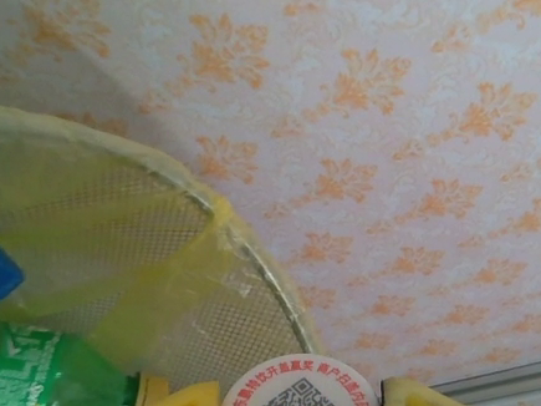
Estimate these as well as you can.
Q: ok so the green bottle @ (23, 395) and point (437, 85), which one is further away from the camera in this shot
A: Point (437, 85)
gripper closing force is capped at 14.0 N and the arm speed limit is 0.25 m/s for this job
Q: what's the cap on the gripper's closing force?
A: 14.0 N
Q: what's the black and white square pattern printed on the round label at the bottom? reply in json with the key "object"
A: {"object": "qr code"}
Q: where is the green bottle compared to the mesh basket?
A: inside the mesh basket
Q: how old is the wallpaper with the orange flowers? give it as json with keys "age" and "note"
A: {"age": null, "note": "can't tell from the photo"}
